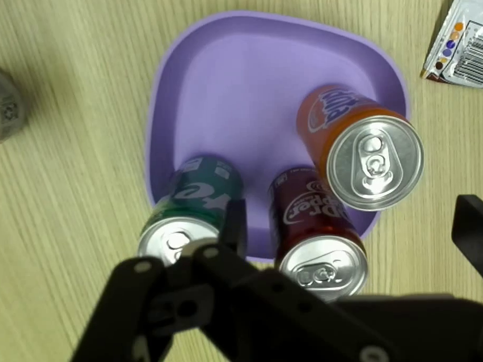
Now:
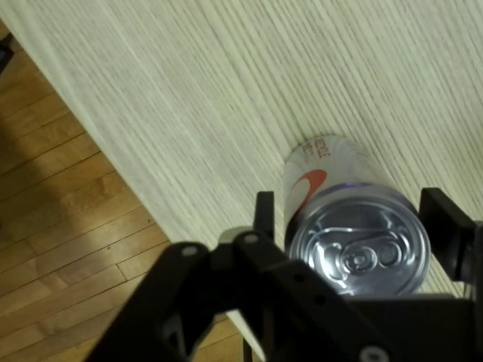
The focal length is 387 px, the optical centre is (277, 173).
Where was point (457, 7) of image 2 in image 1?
out of view
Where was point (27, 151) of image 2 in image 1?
out of view
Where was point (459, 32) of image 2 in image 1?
[127, 3]
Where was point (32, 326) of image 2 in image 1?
out of view
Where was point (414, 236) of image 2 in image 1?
moved
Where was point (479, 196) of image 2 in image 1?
[124, 146]
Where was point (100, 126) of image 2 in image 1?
out of view
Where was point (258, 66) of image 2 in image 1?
out of view
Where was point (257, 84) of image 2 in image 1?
out of view
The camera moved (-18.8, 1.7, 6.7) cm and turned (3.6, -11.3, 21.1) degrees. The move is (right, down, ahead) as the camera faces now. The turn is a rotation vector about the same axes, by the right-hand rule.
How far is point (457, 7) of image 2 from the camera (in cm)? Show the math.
In image 1: out of view, so can't triangulate
Depth: about 22.1 cm
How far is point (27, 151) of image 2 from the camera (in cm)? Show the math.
In image 1: out of view, so can't triangulate
Depth: about 96.8 cm
